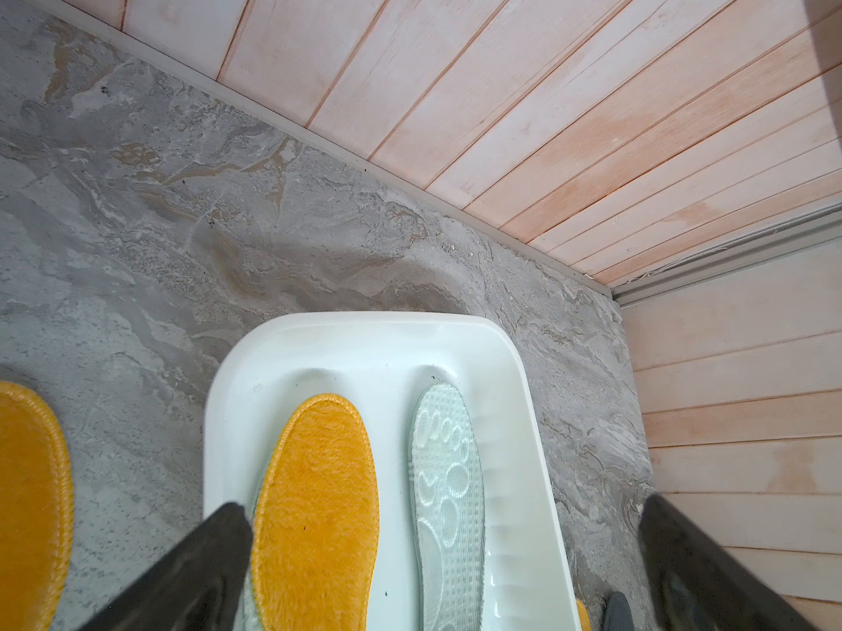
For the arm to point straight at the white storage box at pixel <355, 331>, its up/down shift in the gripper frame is 4.5 cm down.
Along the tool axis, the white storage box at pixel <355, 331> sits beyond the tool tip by 15.2 cm.
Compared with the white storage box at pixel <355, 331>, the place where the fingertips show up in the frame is lower.
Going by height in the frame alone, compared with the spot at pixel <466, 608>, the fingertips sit higher.
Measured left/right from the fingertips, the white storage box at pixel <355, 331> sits 5.8 cm to the left.
